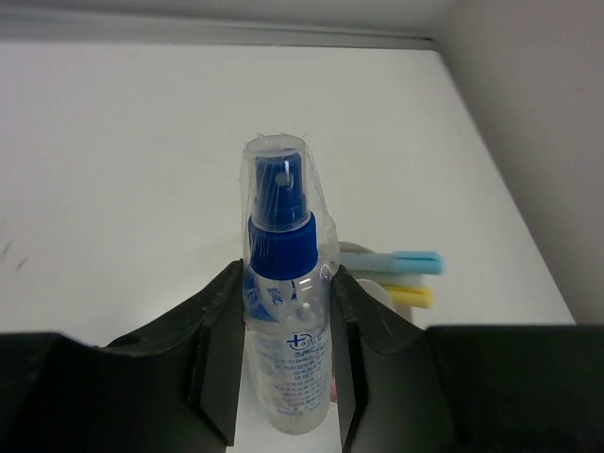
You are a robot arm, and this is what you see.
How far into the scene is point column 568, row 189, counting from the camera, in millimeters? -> It's 683 mm away.
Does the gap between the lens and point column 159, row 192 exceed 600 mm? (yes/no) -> No.
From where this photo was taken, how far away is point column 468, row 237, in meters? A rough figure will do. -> Its depth is about 0.59 m.
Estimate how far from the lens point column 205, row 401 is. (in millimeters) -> Its depth is about 81 mm.
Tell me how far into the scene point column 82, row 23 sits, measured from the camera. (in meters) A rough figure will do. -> That's 0.41 m.
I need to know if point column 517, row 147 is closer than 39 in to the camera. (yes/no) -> Yes.
